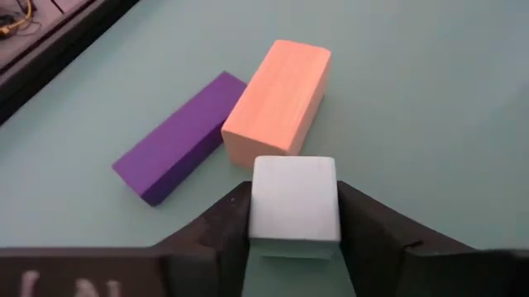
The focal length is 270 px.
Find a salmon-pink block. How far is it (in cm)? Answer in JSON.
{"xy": [277, 95], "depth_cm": 11.8}
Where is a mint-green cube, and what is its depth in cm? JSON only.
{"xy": [295, 194], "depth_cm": 9.4}
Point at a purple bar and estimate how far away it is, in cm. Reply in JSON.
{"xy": [180, 136], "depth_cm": 12.6}
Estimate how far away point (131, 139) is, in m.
0.15
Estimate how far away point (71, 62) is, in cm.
18.5
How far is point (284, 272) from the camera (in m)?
0.11
